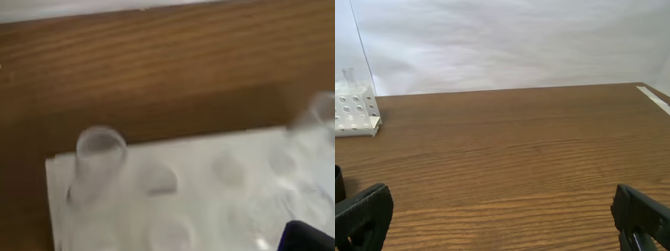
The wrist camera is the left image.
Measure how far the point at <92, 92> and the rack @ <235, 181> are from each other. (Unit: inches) 5.4 in
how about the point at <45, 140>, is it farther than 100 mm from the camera yes
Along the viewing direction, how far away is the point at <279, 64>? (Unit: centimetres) 32.8 cm
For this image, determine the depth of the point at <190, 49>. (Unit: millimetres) 315 mm
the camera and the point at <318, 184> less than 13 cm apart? no
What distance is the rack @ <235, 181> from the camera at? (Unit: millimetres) 180 mm
